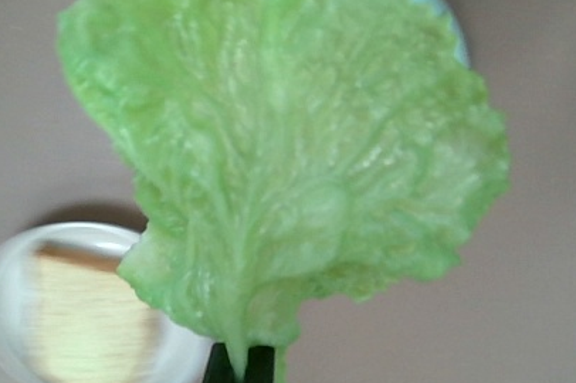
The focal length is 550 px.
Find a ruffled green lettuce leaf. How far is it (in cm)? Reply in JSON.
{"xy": [278, 162], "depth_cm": 12.5}
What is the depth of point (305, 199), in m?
0.127
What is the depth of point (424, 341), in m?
0.506
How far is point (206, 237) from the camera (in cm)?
12.8
